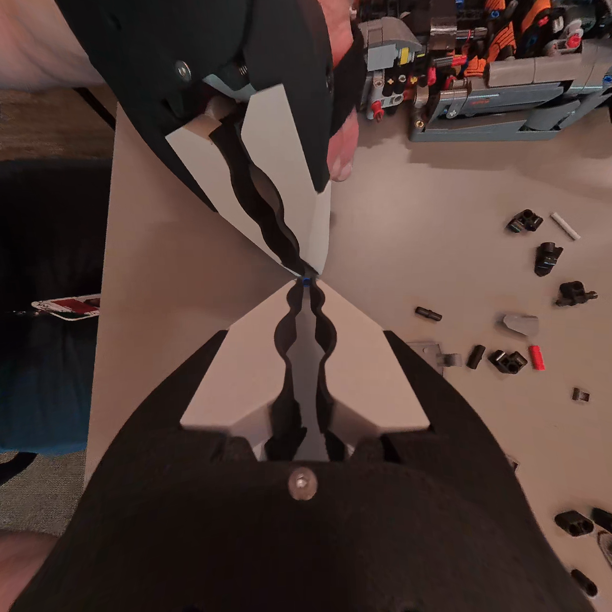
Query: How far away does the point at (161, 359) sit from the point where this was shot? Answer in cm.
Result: 17.7 centimetres
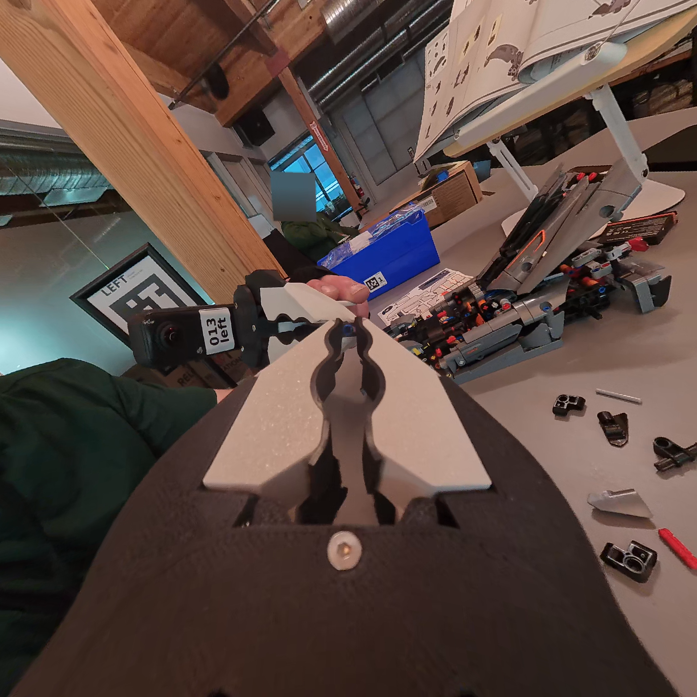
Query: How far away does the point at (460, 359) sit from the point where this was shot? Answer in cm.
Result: 27.5 centimetres
